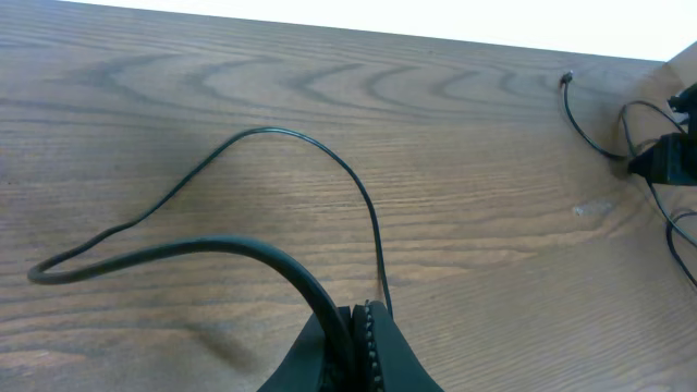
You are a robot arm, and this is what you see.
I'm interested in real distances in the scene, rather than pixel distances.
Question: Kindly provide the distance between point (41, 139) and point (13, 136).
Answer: 0.019 metres

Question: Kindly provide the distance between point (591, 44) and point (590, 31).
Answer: 0.046 metres

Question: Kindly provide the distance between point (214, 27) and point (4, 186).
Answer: 0.258 metres

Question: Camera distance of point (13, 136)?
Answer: 0.291 metres

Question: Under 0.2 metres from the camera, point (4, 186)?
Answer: no

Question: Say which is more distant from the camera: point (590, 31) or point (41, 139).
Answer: point (590, 31)

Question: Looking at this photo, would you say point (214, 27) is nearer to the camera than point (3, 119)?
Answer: no

